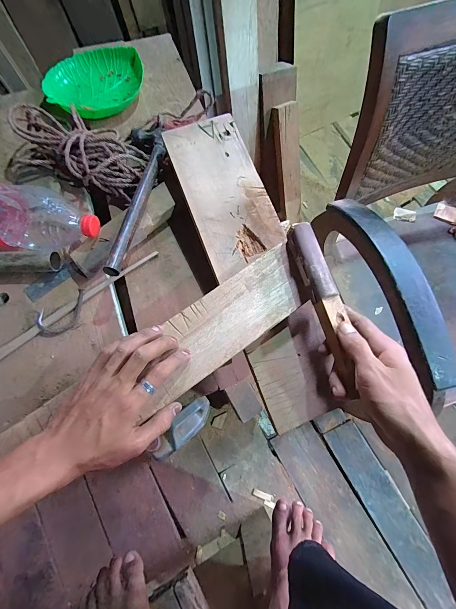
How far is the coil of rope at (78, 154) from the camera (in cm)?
48.2
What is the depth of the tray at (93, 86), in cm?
57.3
